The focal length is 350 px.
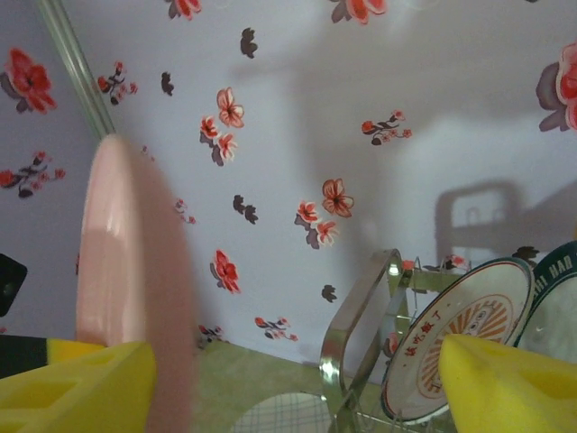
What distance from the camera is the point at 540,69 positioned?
0.375 m

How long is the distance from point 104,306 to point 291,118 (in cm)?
40.5

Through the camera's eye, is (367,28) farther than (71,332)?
No

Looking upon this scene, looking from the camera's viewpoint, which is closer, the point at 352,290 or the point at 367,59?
the point at 352,290

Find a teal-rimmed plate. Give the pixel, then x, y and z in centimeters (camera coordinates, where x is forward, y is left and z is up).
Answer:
(559,308), at (29.2, -22.6, -7.6)

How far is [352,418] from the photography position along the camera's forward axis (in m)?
0.314

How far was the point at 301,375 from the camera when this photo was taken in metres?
0.788

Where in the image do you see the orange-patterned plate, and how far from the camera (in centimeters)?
(430, 348), 35.5 centimeters

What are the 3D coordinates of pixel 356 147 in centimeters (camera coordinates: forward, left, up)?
(52.3, -9.8, 10.4)

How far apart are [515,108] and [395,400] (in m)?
0.346

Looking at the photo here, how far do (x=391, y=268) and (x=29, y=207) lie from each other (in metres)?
0.684

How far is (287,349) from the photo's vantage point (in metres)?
0.830

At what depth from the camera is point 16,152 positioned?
657 millimetres

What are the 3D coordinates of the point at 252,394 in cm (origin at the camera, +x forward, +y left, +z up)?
(77.3, 8.4, -39.3)

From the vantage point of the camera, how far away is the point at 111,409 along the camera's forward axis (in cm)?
7.3

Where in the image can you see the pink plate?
(127, 253)

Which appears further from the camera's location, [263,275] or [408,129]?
[263,275]

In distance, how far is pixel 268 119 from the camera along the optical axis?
22.81 inches

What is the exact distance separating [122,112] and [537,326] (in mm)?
799

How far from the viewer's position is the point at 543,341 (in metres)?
0.297
